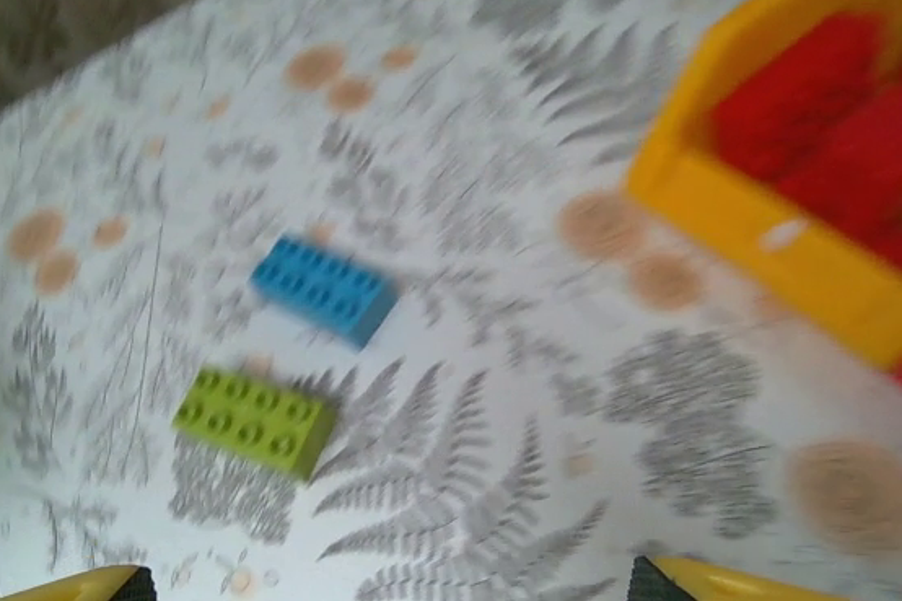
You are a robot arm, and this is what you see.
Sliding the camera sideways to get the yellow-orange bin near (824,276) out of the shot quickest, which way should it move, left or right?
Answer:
left
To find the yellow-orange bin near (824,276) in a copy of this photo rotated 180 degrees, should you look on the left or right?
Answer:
left
